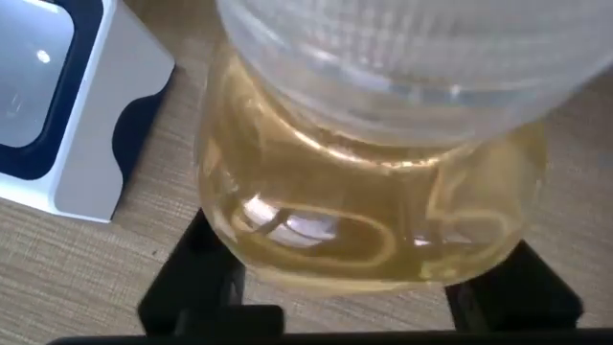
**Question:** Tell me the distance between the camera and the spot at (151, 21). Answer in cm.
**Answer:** around 21 centimetres

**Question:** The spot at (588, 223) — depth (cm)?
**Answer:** around 20 centimetres

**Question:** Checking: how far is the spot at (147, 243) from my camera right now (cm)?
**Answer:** around 18 centimetres

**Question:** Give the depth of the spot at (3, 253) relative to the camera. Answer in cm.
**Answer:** around 18 centimetres

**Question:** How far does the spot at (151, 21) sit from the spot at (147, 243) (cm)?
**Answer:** around 15 centimetres

